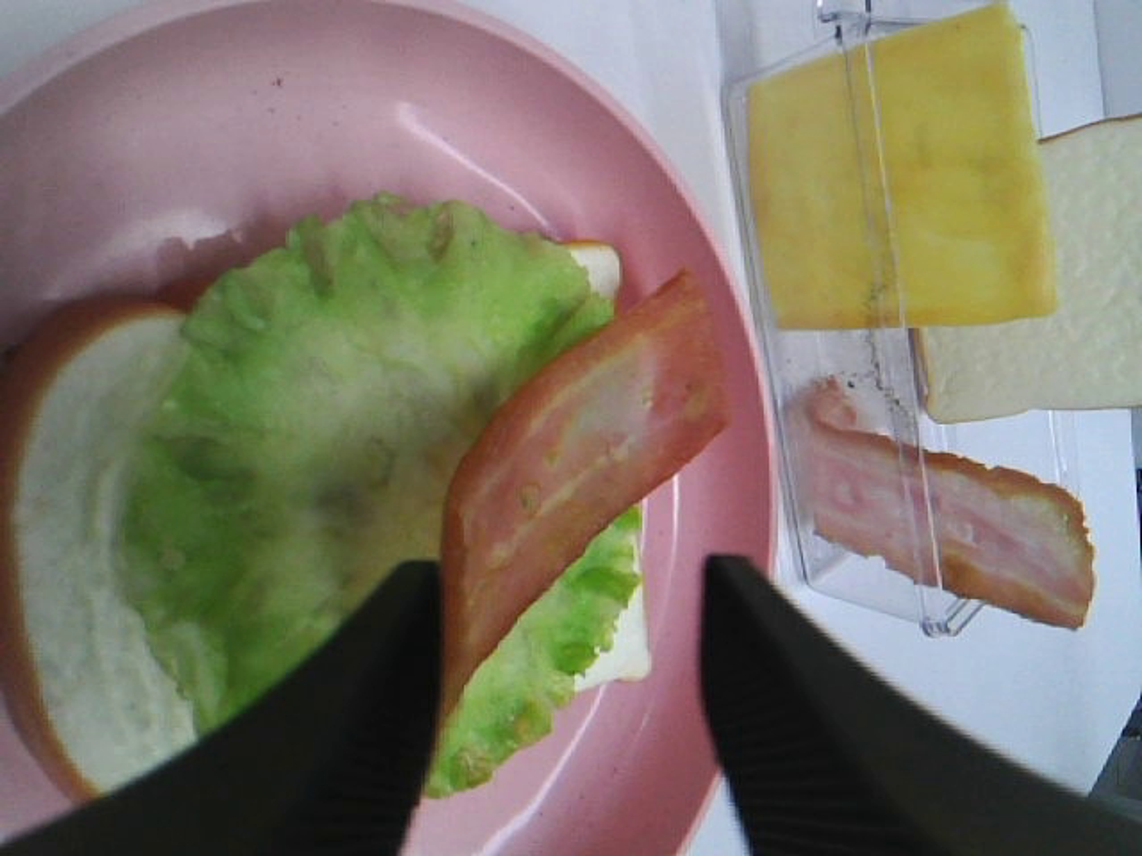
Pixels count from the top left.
Panning which way, right or left, would be a mistake if you want the plate at (x=168, y=138) centred in the shot?
Right
Scanning the photo from its right edge to its left, does the centre come after or before the plate at (x=168, y=138)?
Before
